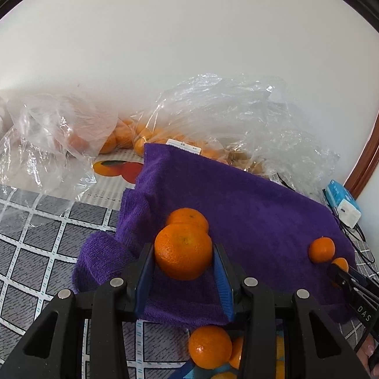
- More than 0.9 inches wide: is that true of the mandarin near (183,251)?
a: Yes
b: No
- a
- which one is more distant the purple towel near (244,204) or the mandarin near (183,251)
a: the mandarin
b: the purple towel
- b
